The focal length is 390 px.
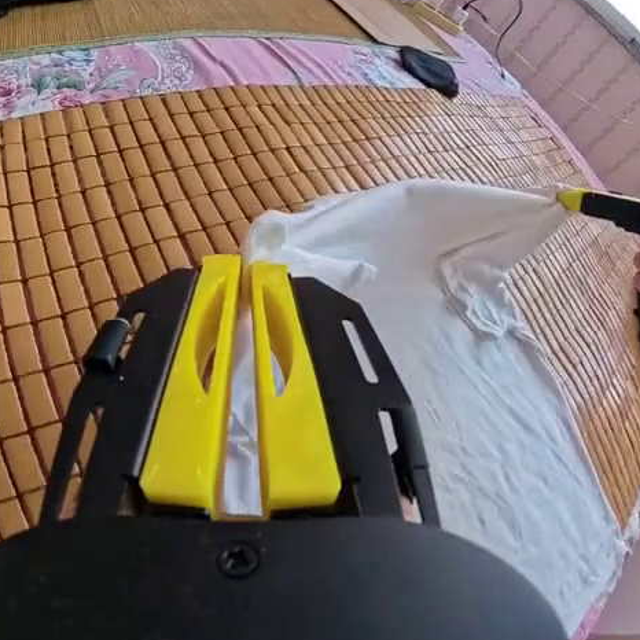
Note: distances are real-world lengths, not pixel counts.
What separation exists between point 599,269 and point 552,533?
1.702 feet

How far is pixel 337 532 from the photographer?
5.6 cm

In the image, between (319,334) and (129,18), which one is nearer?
(319,334)

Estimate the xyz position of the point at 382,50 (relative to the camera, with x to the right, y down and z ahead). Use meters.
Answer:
(0.141, -0.511, 0.634)

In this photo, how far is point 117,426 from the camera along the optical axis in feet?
0.22

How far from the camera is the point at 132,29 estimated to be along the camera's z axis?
0.38m

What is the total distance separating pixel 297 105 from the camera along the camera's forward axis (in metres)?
0.44

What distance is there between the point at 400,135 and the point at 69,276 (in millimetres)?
468

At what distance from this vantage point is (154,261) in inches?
11.22

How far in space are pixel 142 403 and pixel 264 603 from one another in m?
0.04

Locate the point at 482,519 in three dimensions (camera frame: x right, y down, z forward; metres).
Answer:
(0.157, 0.190, 0.333)

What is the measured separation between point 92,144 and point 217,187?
130mm

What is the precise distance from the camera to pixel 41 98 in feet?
0.94

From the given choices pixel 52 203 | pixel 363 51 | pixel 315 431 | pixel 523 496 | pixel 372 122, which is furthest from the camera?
pixel 363 51

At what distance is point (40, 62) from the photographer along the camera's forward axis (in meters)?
0.30

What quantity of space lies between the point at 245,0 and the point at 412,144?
1.327 feet

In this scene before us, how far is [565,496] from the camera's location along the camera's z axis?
0.39 meters

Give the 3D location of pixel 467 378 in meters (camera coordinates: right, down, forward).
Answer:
(0.150, 0.061, 0.384)

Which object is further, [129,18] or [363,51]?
[363,51]

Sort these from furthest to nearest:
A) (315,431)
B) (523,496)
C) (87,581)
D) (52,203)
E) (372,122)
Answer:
(372,122)
(523,496)
(52,203)
(315,431)
(87,581)

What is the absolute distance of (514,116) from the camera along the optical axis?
789mm

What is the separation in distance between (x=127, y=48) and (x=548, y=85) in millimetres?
1559

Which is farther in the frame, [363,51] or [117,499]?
[363,51]
